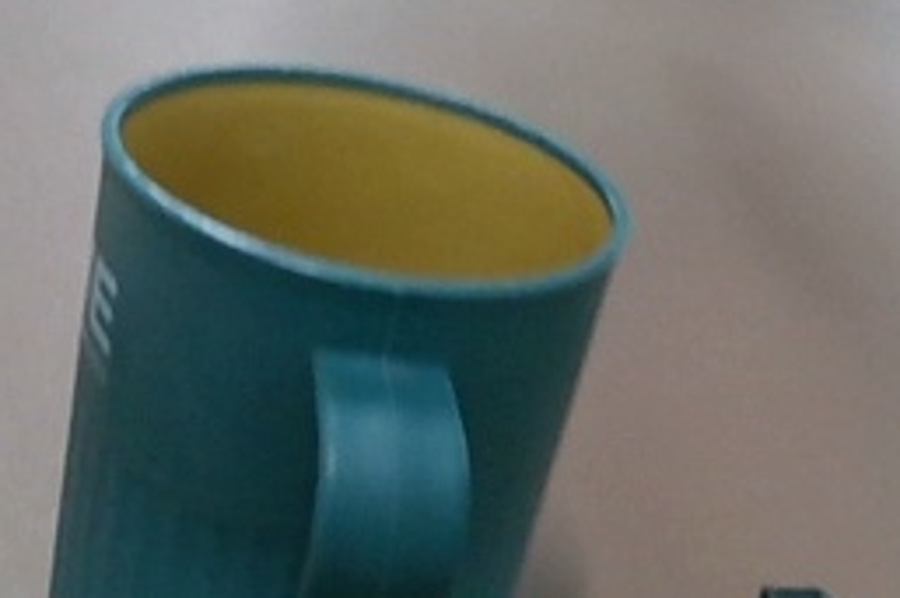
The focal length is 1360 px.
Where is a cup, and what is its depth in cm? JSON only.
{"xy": [348, 278], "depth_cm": 16.8}
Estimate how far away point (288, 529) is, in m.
0.178
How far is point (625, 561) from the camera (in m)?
0.285
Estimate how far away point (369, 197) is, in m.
0.235
